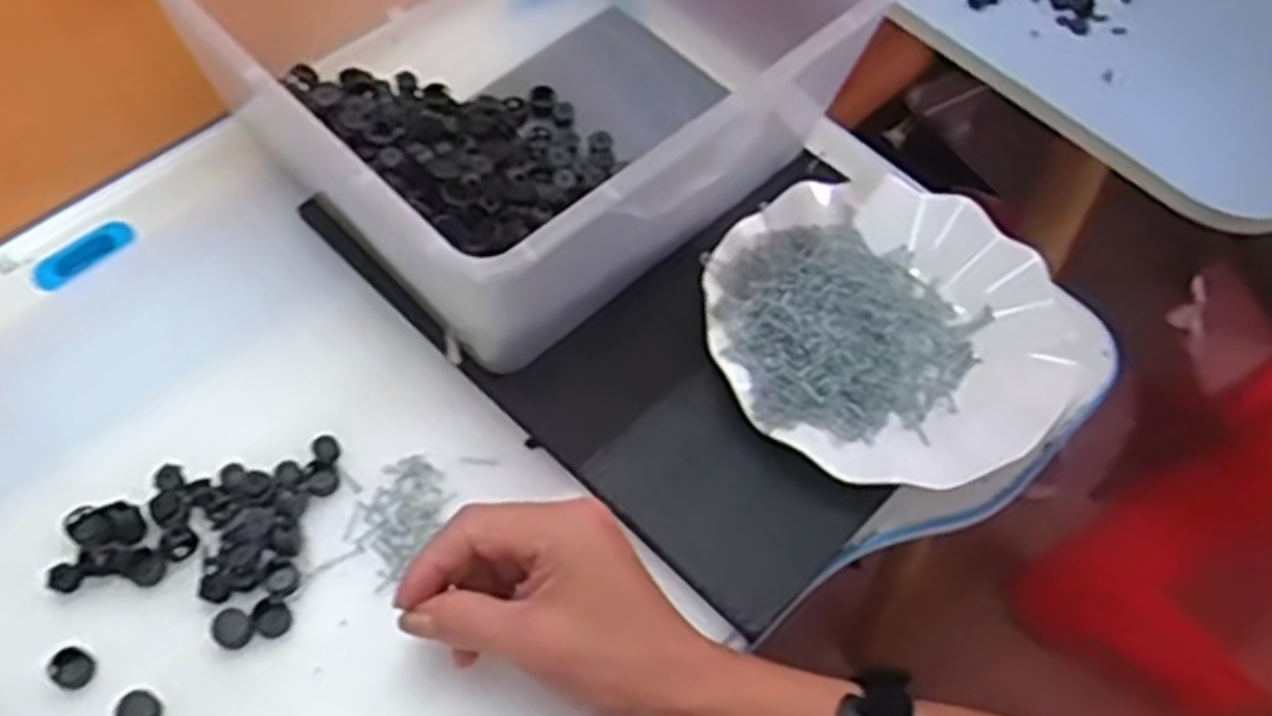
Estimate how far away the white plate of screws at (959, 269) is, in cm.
54.1
